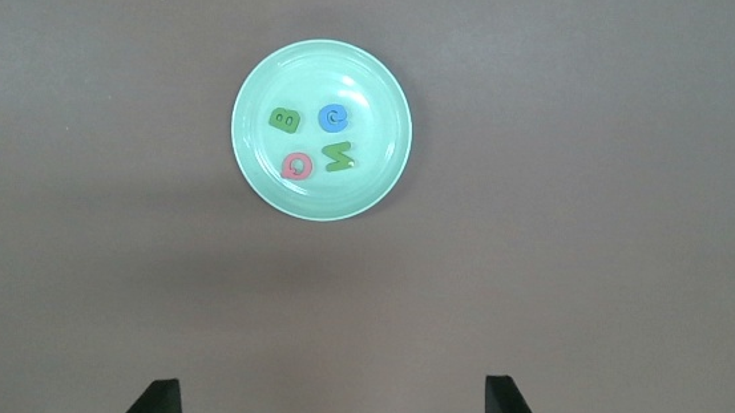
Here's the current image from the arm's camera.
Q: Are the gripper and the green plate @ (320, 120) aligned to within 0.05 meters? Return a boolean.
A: False
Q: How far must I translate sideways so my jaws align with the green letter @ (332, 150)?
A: 2.4 centimeters to the left.
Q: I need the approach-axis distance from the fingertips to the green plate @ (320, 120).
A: 43.3 centimeters.
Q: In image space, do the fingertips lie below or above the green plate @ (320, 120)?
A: Below.
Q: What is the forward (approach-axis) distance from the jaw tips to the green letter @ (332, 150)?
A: 43.5 centimeters.
